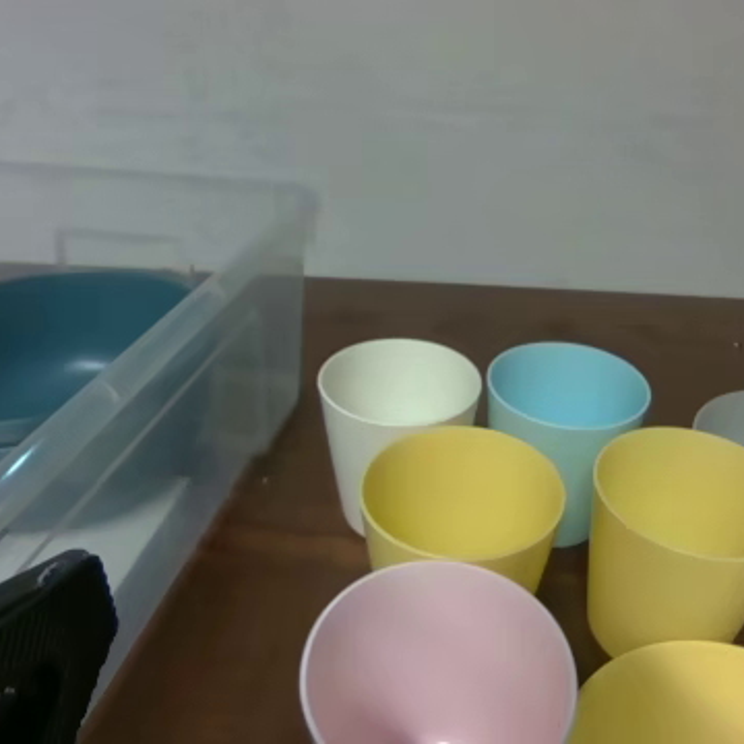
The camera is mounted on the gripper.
Q: What is the distance that the fingertips are from the pink cup near <439, 662>? No need to be exact. Spell it out.
A: One hundred fifty-one millimetres
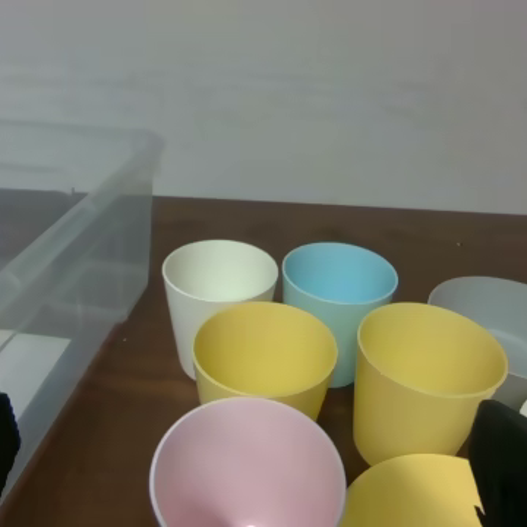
Q: What is the distance that the fingertips are from the pink cup near <248, 469>? No need to be exact. Spell it out.
A: One hundred fifty millimetres
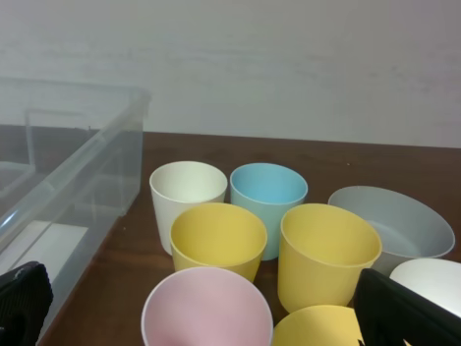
Q: What is the distance that the fingertips are from the pink cup near <205, 315>? No need to be exact. Spell it out.
A: One hundred fifty millimetres
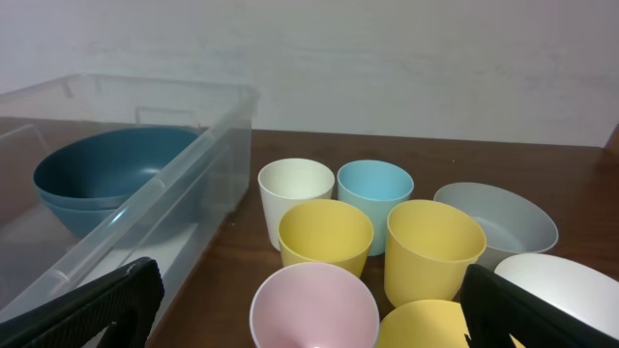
Q: What is the distance that the fingertips are from the pink cup near <314, 309>? No need to be exact. Spell it out.
A: One hundred fifty-one millimetres
